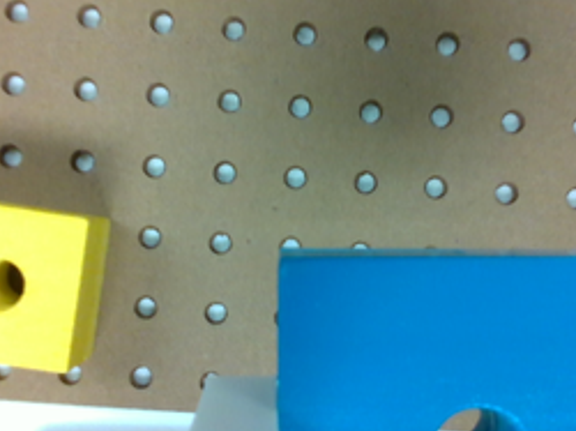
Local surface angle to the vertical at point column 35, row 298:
89°
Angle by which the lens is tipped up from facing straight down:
2°
